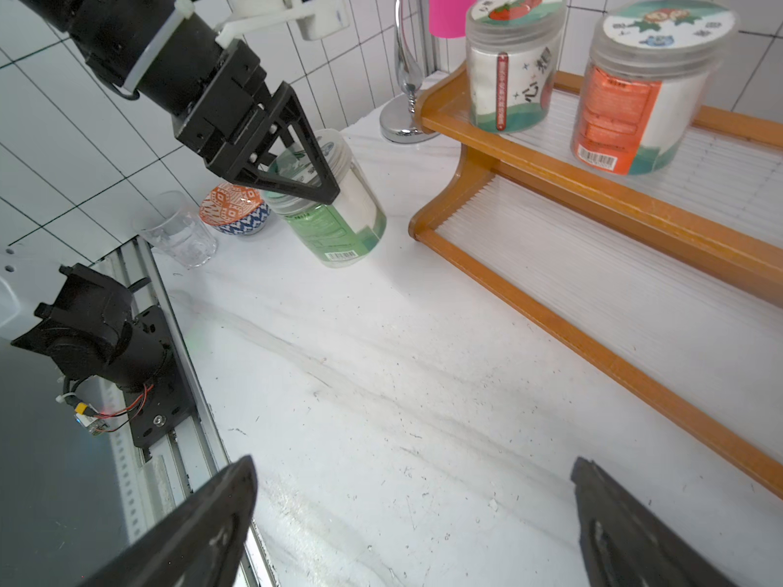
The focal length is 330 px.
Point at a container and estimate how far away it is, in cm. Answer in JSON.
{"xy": [657, 43], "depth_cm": 20.8}
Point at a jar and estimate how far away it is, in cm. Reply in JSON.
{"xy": [341, 229], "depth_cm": 29.1}
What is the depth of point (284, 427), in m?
0.36
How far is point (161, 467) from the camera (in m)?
0.36
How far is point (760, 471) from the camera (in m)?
0.26
